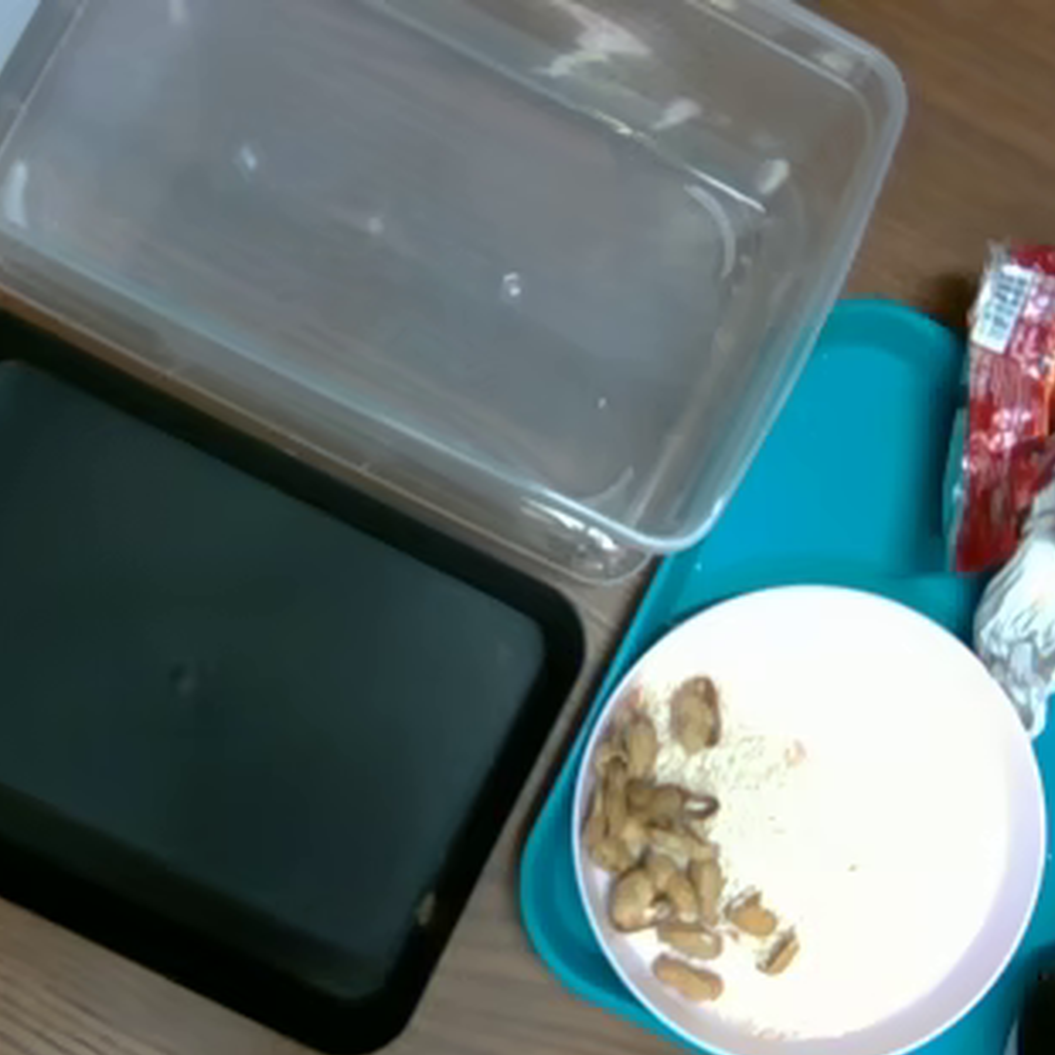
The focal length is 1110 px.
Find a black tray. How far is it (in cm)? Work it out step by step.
Location: (141, 648)
Edges: (35, 909), (266, 446)
Size in pixels = √((266 - 35)² + (909 - 446)²) = 517 px
Real size ≈ 19.9 cm
Depth = focal length × real size / size in pixels = 1110 × 19.9 / 517 = 42.7 cm
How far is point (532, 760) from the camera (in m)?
0.433
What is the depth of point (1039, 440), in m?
0.427
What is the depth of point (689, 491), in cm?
41.6
